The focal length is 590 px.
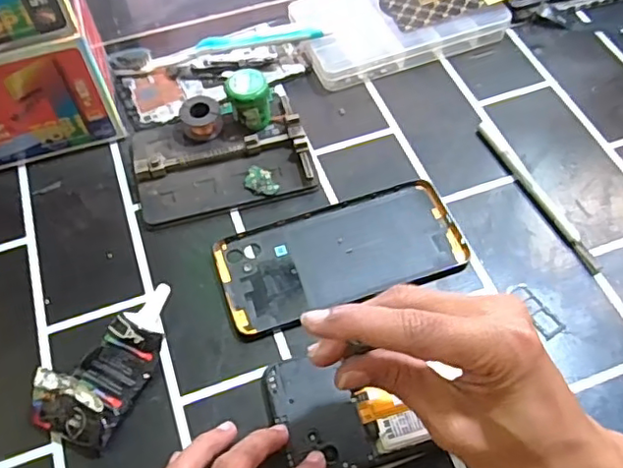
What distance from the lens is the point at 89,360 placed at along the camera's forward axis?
35.8 centimetres

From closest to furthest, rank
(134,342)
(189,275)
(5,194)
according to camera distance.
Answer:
1. (134,342)
2. (189,275)
3. (5,194)

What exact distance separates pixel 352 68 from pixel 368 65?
0.01 metres

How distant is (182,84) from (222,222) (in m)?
0.14

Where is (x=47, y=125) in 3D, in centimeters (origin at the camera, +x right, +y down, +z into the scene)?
(-19.3, -7.9, 43.3)

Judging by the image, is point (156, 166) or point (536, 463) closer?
point (536, 463)

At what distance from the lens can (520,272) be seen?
0.40 meters

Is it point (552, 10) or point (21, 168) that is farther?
point (552, 10)

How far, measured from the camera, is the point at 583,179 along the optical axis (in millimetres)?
435

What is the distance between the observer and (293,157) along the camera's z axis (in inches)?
17.33

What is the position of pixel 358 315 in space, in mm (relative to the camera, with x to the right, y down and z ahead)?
(19, 33, 238)

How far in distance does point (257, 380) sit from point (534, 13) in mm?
400

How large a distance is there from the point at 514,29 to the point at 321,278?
0.978 ft

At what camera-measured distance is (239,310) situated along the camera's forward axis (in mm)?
382

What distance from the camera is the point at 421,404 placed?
26.1 centimetres

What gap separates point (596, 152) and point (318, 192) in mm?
213

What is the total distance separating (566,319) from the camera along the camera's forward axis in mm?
376

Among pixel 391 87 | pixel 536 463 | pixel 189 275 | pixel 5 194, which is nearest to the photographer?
pixel 536 463

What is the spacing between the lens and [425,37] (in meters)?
0.49

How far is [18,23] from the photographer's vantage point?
365mm

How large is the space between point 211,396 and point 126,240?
131 millimetres

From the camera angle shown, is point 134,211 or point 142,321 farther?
point 134,211

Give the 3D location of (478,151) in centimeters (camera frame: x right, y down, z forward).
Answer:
(12.6, -6.2, 44.8)
